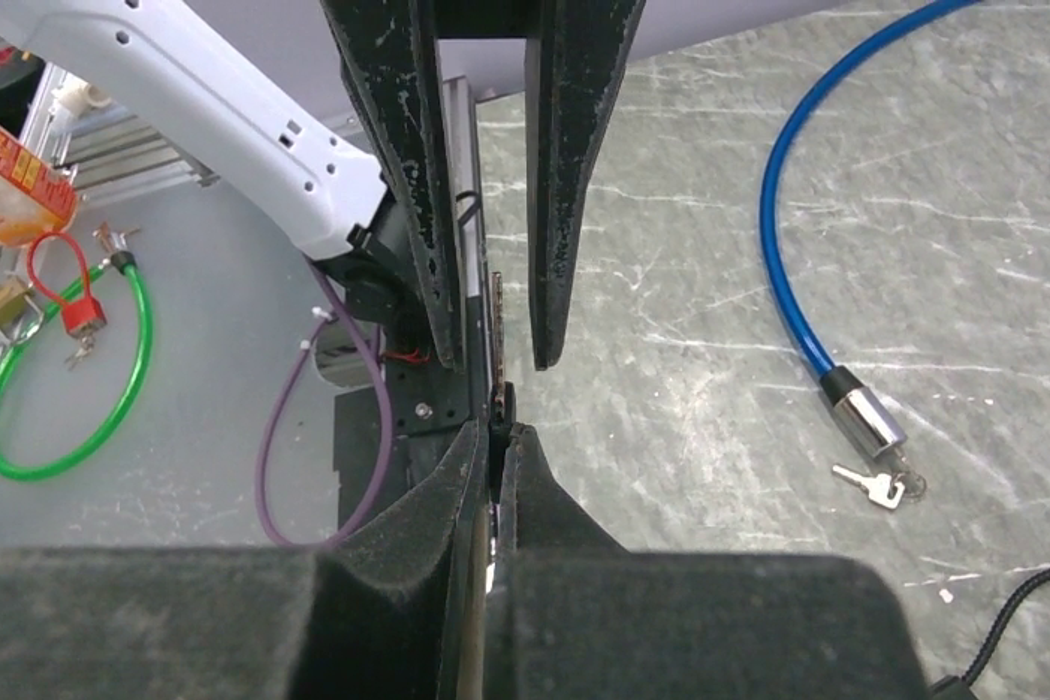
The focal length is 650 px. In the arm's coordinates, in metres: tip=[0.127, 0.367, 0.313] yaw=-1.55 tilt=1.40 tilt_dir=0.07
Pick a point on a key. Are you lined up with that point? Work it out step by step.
Key: at (881, 486)
Spot straight below the gripper: (638, 620)
Error right in the image: about 0.156 m
Error up in the image: about 0.073 m
Image right, in the arm's axes = (cos(yaw), sin(yaw)) = (cos(-1.55), sin(-1.55)) = (0.021, -1.000)
Image up, in the arm's axes = (-sin(yaw), cos(yaw)) = (1.000, 0.021)
Move = error right * image right + error up * image up = 0.156 * (0.021, -1.000) + 0.073 * (1.000, 0.021) = (0.076, -0.154) m
Goal = tip + move = (0.127, 0.367) + (0.076, -0.154) = (0.203, 0.213) m
Distance to move = sqrt(0.076^2 + (-0.154)^2) = 0.172 m
Lined up (within 0.02 m)? 0.172 >= 0.02, so no
